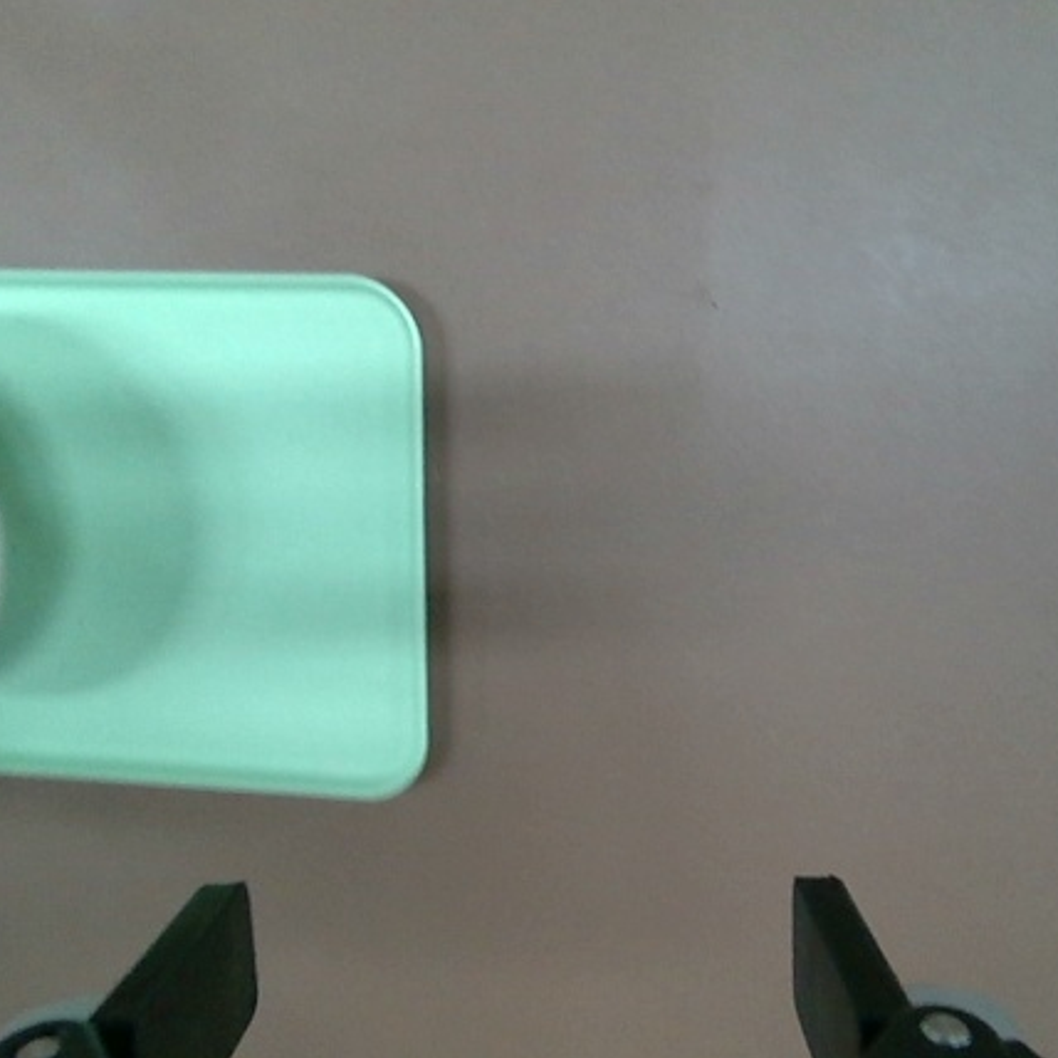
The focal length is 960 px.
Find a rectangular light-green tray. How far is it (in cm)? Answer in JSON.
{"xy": [198, 441], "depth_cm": 48.0}
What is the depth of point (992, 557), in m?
0.455
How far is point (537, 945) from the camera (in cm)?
52.4
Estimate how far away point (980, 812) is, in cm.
48.2
